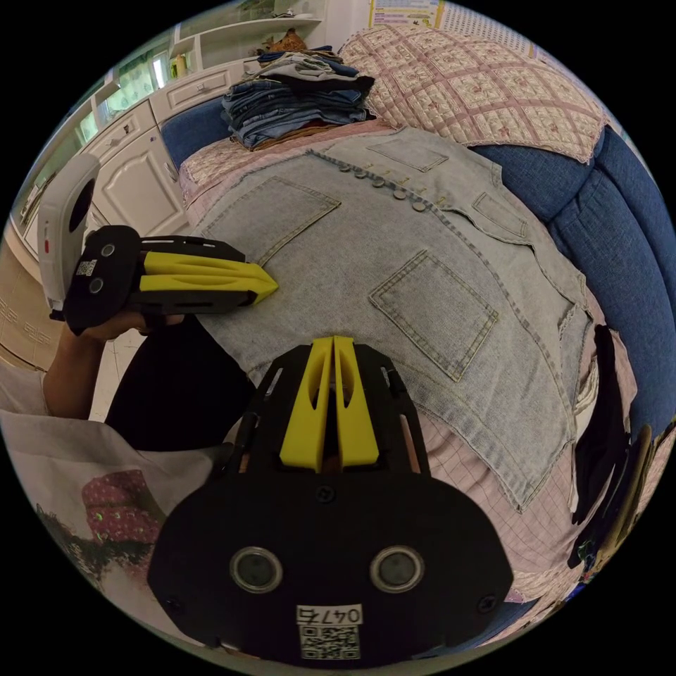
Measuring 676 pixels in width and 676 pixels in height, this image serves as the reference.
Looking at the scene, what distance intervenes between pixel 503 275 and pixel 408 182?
0.285 meters

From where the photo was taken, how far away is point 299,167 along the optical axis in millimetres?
362

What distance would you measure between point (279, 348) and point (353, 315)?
9.7cm

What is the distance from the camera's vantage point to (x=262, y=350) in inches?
8.98

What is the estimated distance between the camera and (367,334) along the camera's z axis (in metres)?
0.231

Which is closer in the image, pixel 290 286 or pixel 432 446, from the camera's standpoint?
pixel 432 446

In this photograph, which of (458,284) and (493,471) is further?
(458,284)

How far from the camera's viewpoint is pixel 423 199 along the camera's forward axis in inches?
12.41

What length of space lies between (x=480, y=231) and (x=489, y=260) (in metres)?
0.088

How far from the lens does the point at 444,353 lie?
220 mm

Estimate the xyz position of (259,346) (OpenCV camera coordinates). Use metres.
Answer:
(-0.098, 0.003, 0.230)

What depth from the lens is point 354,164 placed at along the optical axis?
14.52 inches

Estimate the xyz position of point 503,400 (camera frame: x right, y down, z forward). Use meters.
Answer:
(0.217, 0.075, 0.206)

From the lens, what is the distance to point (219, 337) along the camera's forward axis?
0.755ft

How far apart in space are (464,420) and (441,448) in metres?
0.043

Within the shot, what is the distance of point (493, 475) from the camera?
17.9 centimetres

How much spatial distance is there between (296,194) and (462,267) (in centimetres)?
32.8

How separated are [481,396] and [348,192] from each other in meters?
0.405

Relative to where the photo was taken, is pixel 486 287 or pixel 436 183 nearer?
pixel 486 287

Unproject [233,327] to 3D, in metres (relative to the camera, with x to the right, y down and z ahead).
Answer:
(-0.139, -0.022, 0.236)

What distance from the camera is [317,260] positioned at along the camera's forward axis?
265 millimetres

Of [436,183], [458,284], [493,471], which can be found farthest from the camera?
[436,183]

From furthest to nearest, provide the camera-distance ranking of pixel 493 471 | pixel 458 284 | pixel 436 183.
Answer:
pixel 436 183 → pixel 458 284 → pixel 493 471
